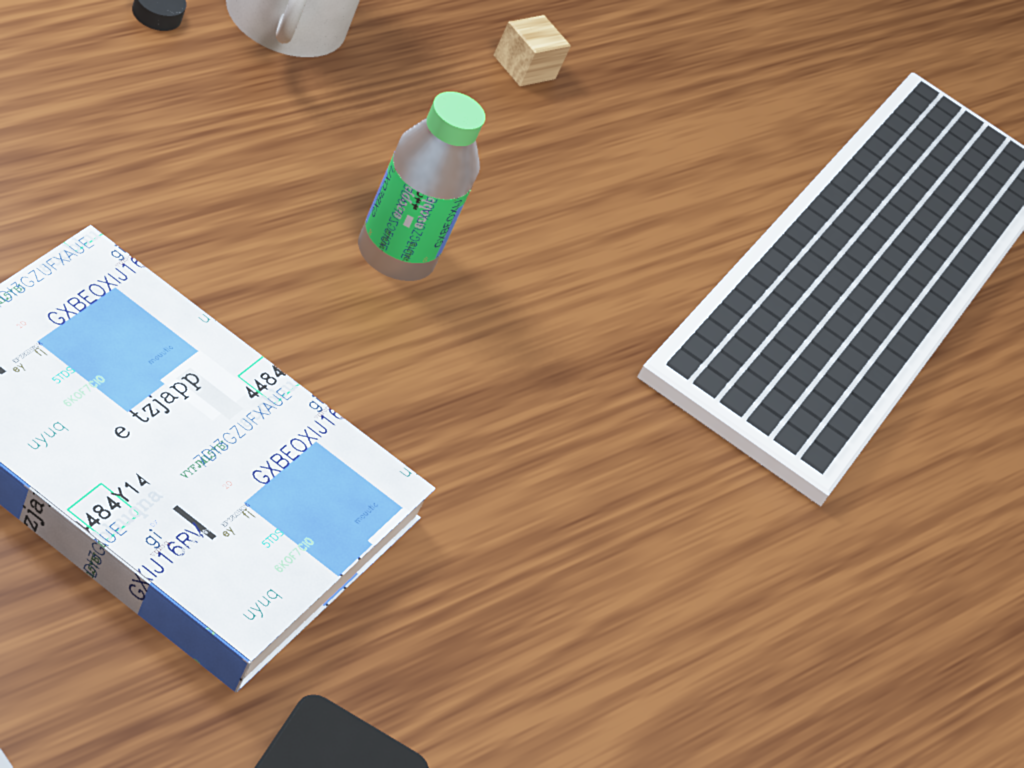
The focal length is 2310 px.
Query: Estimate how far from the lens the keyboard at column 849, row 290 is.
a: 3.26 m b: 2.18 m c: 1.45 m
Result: c: 1.45 m
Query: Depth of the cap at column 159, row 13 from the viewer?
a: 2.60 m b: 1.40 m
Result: b: 1.40 m
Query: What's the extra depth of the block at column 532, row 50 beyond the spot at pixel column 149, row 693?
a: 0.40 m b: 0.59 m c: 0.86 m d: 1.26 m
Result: a: 0.40 m
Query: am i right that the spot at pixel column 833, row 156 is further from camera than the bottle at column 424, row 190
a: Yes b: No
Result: a: Yes
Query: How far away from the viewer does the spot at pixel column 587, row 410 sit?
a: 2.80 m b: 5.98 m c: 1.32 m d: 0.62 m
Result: c: 1.32 m
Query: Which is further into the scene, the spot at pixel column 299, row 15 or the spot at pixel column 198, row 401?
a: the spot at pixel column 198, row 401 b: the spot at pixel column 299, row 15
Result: b: the spot at pixel column 299, row 15
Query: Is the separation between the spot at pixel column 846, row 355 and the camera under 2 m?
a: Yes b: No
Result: a: Yes
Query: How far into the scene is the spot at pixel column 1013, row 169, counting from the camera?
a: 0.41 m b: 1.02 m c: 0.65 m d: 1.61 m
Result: d: 1.61 m
